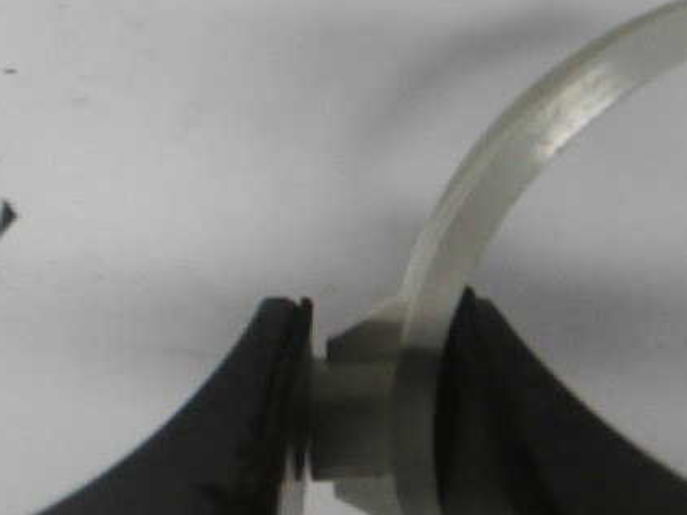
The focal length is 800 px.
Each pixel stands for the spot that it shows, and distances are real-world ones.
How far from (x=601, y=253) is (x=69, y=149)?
5.43 inches

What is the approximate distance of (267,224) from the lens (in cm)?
20.5

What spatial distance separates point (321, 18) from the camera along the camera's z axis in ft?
0.64

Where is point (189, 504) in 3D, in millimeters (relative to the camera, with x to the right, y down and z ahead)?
(-13, 20, 71)

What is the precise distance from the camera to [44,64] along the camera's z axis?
19.9 cm

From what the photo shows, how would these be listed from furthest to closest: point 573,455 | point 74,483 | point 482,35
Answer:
1. point 74,483
2. point 482,35
3. point 573,455

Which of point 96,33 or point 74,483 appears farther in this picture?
point 74,483

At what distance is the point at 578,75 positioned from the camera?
0.10 meters

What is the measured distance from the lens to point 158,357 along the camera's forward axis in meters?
0.21

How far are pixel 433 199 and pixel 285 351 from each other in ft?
0.34

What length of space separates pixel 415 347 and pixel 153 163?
113 mm

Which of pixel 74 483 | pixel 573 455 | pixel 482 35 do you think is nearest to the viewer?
pixel 573 455

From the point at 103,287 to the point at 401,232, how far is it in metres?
0.08

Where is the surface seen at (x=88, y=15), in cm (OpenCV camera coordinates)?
(-6.3, -6.0, 19.6)

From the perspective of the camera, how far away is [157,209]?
20.6cm

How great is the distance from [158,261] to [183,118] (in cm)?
3.7

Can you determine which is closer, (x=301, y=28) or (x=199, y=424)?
(x=199, y=424)

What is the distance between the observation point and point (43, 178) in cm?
20.5

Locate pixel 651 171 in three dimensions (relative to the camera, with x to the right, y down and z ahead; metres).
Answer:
(0.078, -0.022, 0.199)

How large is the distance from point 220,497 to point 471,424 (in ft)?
0.13

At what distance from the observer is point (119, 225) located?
0.21 m

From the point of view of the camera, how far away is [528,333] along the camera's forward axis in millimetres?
210
